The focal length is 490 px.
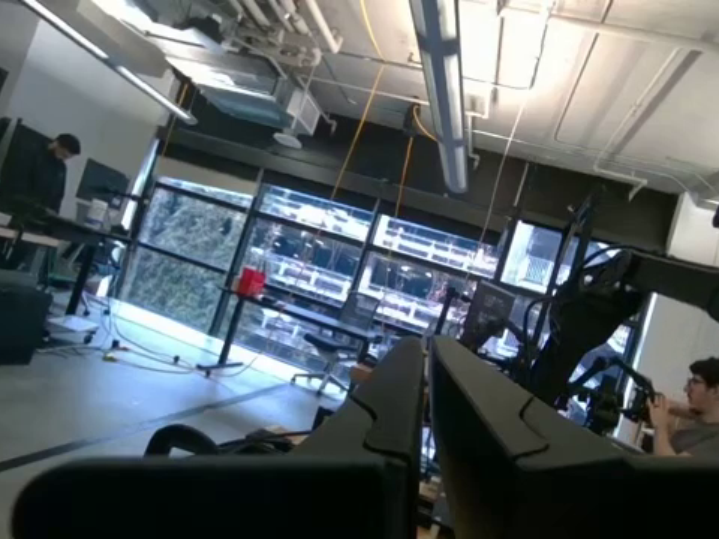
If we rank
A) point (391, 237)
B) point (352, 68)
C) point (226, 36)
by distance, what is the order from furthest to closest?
point (391, 237)
point (352, 68)
point (226, 36)

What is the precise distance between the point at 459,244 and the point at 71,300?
11.731 ft

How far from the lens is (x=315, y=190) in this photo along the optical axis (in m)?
5.014

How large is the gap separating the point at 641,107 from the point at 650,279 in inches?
133.76

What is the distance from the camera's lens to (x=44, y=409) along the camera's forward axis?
275.9cm

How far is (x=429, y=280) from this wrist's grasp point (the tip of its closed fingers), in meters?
4.573

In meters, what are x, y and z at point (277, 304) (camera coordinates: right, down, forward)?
(-0.797, 0.348, 4.843)

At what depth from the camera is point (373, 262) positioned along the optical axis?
4.779 meters

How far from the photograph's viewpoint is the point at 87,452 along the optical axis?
7.974ft

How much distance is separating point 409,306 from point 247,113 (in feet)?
8.324

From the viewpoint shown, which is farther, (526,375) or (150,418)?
(150,418)

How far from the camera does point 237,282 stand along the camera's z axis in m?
5.012

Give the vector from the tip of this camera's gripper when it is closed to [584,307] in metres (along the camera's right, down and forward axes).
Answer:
(0.262, 0.027, 0.474)

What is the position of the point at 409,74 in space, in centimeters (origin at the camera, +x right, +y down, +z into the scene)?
(41.0, -158.2, 392.3)

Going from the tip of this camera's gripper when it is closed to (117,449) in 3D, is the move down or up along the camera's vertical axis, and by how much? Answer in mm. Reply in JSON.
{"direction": "down", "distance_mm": 912}

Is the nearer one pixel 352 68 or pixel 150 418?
pixel 150 418

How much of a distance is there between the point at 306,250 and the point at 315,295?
46.8cm

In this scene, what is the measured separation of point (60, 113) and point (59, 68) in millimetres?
370

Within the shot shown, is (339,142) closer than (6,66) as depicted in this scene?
No

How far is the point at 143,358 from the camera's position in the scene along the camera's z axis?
4.214 metres

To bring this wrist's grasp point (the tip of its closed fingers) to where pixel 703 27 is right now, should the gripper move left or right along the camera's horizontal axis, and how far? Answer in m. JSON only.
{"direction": "right", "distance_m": 1.824}

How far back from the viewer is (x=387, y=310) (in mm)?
4682

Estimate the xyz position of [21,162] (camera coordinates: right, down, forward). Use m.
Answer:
(-2.397, -0.761, 3.568)

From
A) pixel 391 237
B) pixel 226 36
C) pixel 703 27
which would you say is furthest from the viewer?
pixel 391 237

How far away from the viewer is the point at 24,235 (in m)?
3.383

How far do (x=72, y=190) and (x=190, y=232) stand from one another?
114.7cm

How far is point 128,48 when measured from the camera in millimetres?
4377
